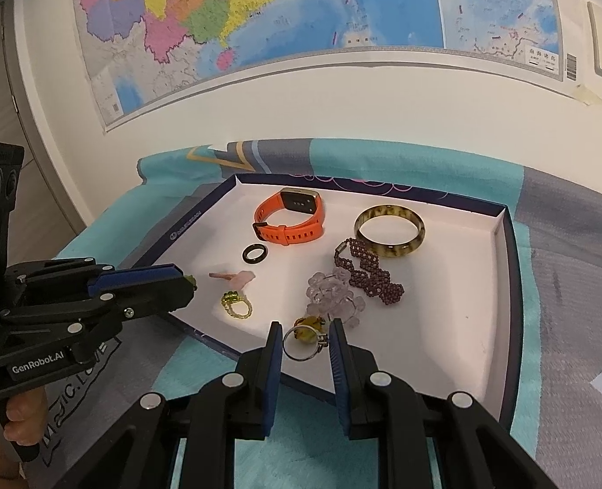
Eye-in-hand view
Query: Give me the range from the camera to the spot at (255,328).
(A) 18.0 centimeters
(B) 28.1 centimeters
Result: (A) 18.0 centimeters
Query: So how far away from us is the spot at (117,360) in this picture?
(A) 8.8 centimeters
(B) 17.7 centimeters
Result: (B) 17.7 centimeters
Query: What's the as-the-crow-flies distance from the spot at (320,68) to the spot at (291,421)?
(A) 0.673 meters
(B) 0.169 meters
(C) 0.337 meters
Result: (C) 0.337 meters
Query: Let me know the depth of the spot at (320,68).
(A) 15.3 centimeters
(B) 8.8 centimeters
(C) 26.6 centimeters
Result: (C) 26.6 centimeters
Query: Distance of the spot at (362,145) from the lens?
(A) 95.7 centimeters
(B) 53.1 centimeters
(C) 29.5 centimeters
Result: (C) 29.5 centimeters
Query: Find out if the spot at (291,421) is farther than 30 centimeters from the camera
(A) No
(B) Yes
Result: (A) No
